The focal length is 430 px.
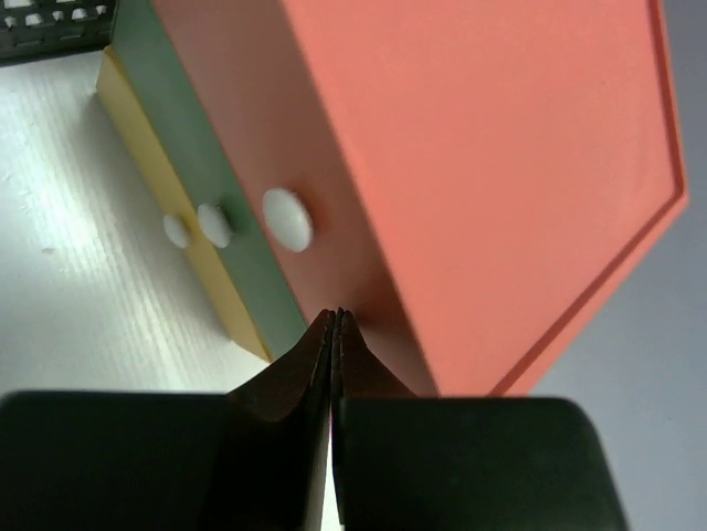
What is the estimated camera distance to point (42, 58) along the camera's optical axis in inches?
9.51

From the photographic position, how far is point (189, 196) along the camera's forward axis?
0.222 metres

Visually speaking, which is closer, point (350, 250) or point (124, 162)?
point (350, 250)

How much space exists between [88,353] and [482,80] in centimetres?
26.7

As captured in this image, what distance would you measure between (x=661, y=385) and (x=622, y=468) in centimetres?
8.9

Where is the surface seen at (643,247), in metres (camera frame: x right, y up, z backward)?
(0.138, 0.012, -0.204)

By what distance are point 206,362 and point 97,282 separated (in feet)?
0.292

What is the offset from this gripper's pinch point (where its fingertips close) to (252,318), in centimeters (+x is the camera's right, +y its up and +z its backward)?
(-5.1, -0.9, -9.6)

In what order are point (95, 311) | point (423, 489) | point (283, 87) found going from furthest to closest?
point (95, 311)
point (283, 87)
point (423, 489)

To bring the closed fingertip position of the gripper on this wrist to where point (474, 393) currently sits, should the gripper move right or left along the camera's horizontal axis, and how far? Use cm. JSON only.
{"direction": "right", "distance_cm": 4.5}

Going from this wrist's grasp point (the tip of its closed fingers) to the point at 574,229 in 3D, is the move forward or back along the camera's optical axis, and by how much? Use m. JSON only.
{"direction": "forward", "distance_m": 0.022}

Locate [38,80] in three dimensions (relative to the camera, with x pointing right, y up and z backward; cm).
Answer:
(-18.1, 11.0, -24.5)

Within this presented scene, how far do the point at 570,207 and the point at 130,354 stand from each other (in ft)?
0.877

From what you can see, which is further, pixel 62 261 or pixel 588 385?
pixel 588 385

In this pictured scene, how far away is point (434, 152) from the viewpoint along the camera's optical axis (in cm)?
12.4

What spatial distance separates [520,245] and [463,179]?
0.037 meters

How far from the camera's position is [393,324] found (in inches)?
5.02

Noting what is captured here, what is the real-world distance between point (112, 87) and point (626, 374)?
461 millimetres

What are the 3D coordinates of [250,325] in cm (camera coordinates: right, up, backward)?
(-6.2, -3.2, -25.9)

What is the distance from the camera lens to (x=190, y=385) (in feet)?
0.992

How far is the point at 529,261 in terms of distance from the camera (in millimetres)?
155

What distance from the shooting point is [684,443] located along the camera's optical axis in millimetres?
406

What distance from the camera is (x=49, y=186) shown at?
25.0cm

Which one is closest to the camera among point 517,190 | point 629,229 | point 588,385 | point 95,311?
point 517,190

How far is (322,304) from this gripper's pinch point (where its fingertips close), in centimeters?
1.1

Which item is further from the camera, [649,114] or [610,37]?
[649,114]

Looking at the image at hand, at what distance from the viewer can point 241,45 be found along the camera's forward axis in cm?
11.5
